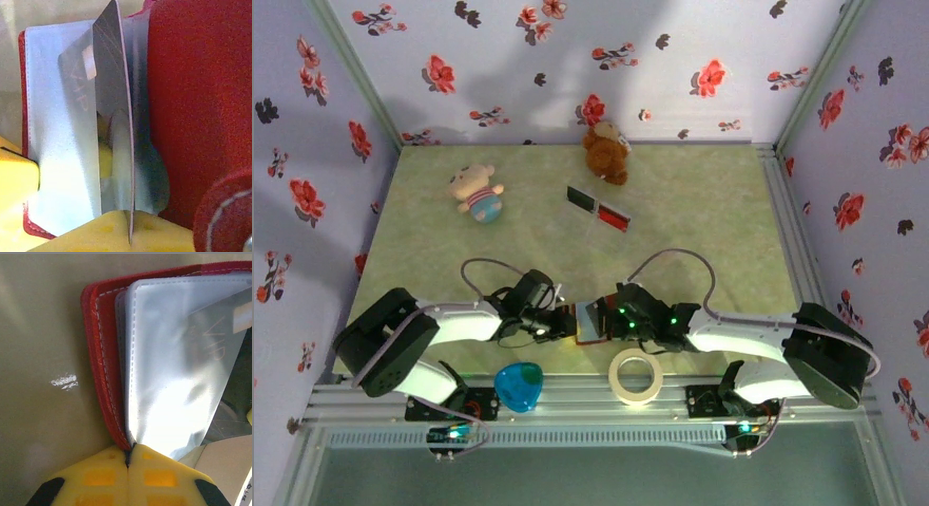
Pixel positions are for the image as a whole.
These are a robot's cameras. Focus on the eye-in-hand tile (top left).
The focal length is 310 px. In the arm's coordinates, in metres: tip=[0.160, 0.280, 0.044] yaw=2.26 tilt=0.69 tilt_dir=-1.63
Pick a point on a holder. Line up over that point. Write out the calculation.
Holder: at (247, 76)
Where the gripper would land: (172, 198)
Offset right in the picture ≈ 0.035 m
Offset up in the picture ≈ 0.042 m
Picture right, in the arm's axes = (cos(yaw), sin(yaw)) = (cos(2.26), sin(2.26)) = (-0.636, 0.772)
Picture up, in the arm's axes = (-sin(yaw), cos(yaw)) = (-0.772, -0.636)
Move = offset right · picture right + offset up · picture up = 0.035 · (-0.636, 0.772) + 0.042 · (-0.772, -0.636) = (-0.055, 0.000) m
New position = tip + move = (0.160, 0.280) + (-0.055, 0.000) = (0.105, 0.280) m
Distance to move = √((-0.055)² + 0.000²) = 0.055 m
Already lined up (within 0.02 m)? 0.055 ≥ 0.02, so no
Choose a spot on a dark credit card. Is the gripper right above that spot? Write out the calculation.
Dark credit card: at (114, 98)
Where the gripper would land: (172, 198)
Offset right in the picture ≈ -0.005 m
Offset up in the picture ≈ 0.039 m
Picture right, in the arm's axes = (cos(yaw), sin(yaw)) = (cos(2.26), sin(2.26)) = (-0.636, 0.772)
Picture up, in the arm's axes = (-sin(yaw), cos(yaw)) = (-0.772, -0.636)
Move = offset right · picture right + offset up · picture up = -0.005 · (-0.636, 0.772) + 0.039 · (-0.772, -0.636) = (-0.027, -0.029) m
New position = tip + move = (0.160, 0.280) + (-0.027, -0.029) = (0.133, 0.251) m
Distance to move = √((-0.027)² + (-0.029)²) = 0.040 m
Lined up (within 0.02 m)? 0.040 ≥ 0.02, so no
